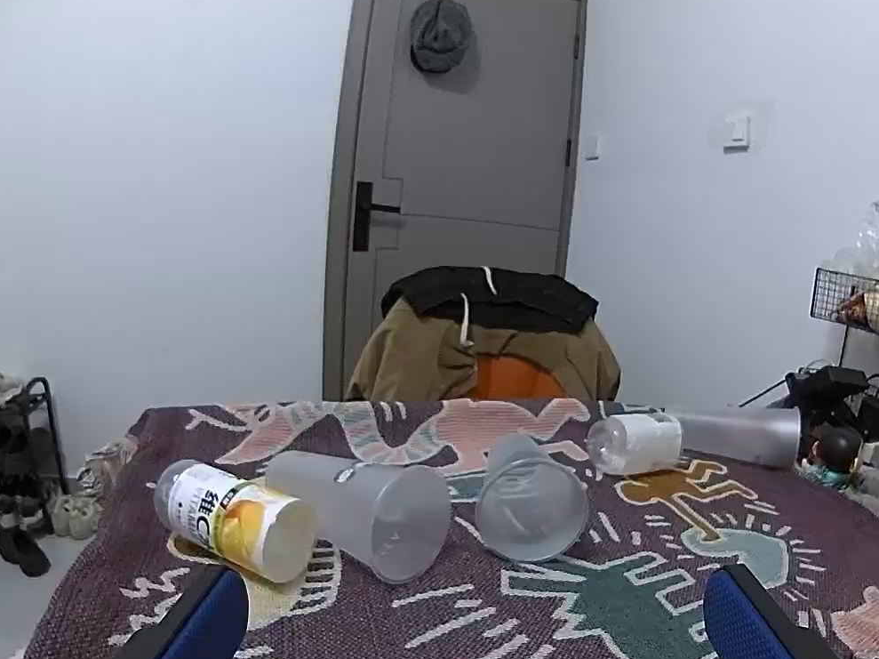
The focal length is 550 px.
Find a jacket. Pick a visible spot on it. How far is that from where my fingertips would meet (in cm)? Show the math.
Where the fingertips would meet: pixel (472, 550), depth ≈ 13.1 cm
Jacket: pixel (486, 346), depth ≈ 126.0 cm
Forward = object depth − fingertip depth = 126.0 − 13.1 = 112.9 cm
Right of the fingertips ≈ 3.1 cm
Down from the fingertips ≈ -17.5 cm
Straight-line distance = √(forward² + right² + down²) = √(112.9² + 3.1² + (-17.5)²) = 114.3 cm
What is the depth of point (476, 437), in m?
0.650
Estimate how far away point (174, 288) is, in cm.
157.0
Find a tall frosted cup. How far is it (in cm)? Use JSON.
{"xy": [744, 435], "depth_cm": 64.2}
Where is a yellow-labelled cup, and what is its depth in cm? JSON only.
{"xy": [242, 515], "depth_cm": 34.4}
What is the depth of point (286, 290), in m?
1.707
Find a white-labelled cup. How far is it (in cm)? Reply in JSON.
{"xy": [637, 444], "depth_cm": 56.9}
